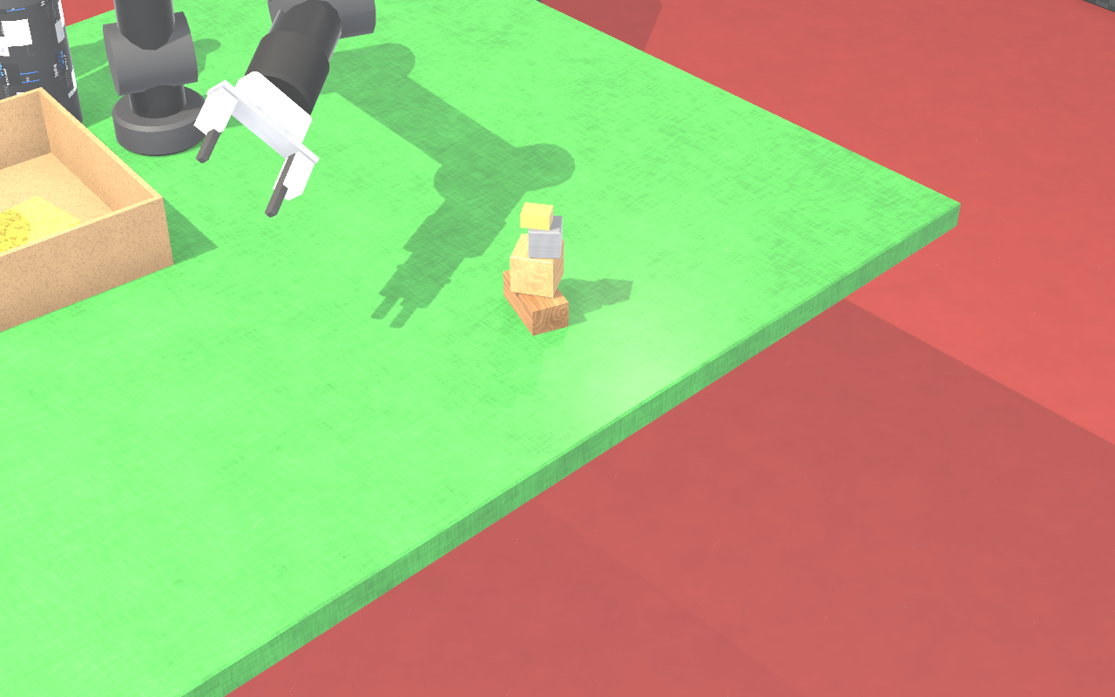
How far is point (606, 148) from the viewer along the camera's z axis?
5.848 feet

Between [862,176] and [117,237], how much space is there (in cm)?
73.9

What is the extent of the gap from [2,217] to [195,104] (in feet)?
0.832

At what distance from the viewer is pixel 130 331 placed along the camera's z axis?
5.017 ft

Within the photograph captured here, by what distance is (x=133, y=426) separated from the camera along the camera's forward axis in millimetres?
1426

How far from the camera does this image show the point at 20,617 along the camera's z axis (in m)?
1.254

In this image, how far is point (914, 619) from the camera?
7.678 ft

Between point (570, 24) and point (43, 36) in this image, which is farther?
point (570, 24)

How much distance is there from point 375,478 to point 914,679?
1.125m

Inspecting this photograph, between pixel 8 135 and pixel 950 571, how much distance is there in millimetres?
1409

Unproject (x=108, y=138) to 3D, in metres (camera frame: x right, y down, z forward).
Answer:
(-0.471, -0.221, 1.795)

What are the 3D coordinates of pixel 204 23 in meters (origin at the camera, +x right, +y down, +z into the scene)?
(-0.414, -0.381, 2.003)

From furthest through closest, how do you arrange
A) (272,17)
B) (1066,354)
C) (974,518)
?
(1066,354)
(974,518)
(272,17)

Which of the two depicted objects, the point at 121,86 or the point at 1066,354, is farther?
the point at 1066,354

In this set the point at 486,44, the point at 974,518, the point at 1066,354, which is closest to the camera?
the point at 486,44

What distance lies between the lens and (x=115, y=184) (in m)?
1.641

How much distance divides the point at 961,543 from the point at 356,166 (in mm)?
1156

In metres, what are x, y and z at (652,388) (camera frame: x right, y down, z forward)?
(0.081, 0.034, 1.469)

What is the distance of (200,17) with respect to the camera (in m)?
2.014

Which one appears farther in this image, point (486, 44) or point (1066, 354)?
point (1066, 354)

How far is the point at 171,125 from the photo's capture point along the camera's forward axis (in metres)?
1.749

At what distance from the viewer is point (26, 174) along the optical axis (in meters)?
1.732

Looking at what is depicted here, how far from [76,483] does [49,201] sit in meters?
0.427
